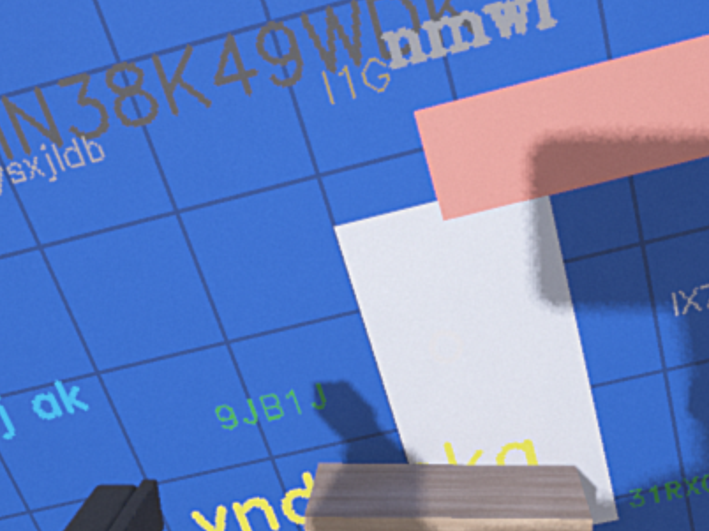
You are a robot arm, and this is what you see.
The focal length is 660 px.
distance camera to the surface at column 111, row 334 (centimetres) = 18.4
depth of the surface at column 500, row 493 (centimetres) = 17.4
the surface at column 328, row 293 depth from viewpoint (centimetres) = 17.3
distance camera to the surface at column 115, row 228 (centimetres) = 17.4
